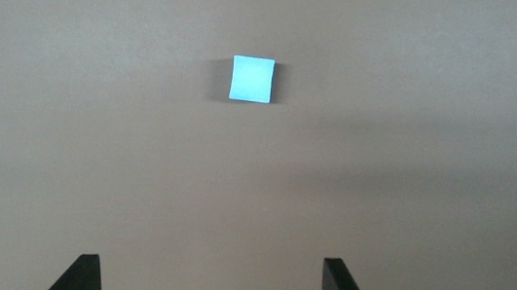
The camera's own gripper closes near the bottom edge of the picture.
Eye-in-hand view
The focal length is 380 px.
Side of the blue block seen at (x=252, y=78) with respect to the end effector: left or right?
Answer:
Right
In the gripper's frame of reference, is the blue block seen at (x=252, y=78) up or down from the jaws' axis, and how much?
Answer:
112 mm up
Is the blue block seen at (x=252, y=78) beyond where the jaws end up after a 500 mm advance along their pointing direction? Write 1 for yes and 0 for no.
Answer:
0
